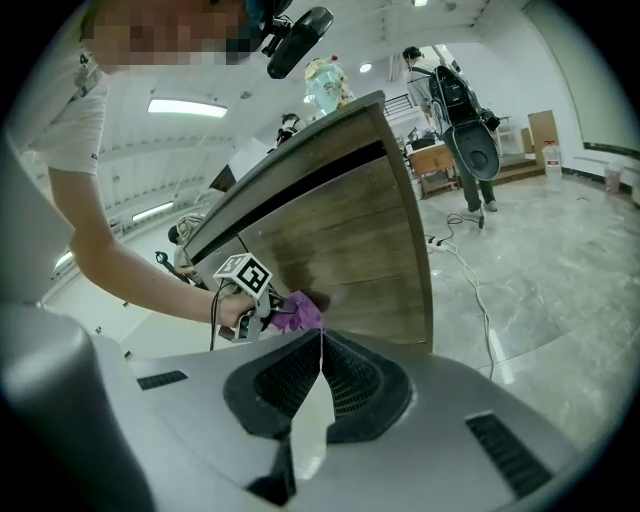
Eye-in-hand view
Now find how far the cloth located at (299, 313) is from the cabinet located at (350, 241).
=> Approx. 0.226 metres.
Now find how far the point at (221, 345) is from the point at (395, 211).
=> Approx. 1.606 metres.
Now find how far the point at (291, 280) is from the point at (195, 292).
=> Approx. 0.210 metres.
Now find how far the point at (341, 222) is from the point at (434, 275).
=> Approx. 0.836 metres.
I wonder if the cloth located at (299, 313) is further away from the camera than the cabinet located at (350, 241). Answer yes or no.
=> Yes.
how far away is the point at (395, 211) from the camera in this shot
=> Approx. 0.217 metres.
